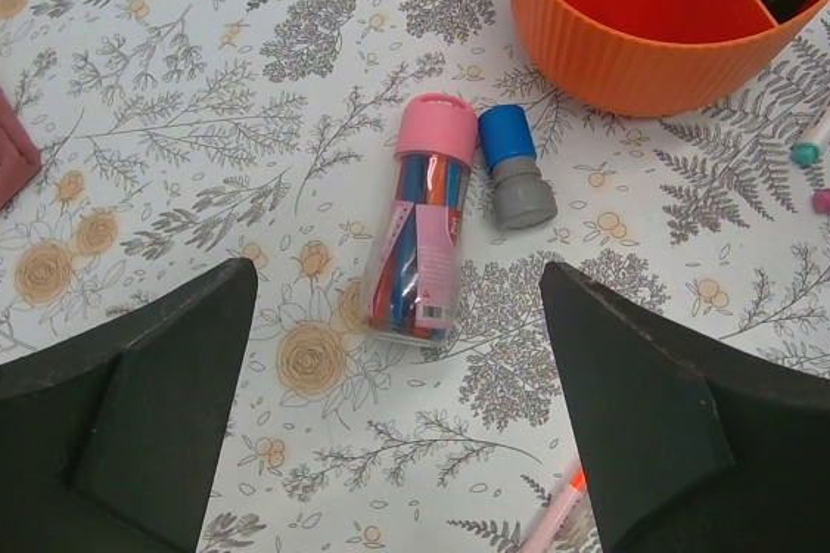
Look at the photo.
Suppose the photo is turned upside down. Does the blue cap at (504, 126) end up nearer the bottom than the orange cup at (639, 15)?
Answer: no
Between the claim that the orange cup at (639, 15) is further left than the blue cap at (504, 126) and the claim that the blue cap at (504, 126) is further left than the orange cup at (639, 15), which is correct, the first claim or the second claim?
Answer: the second claim
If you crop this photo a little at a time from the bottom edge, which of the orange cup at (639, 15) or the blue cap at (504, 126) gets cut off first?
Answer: the blue cap
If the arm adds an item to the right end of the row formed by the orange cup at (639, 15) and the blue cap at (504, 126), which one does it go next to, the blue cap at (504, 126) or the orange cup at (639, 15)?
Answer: the orange cup
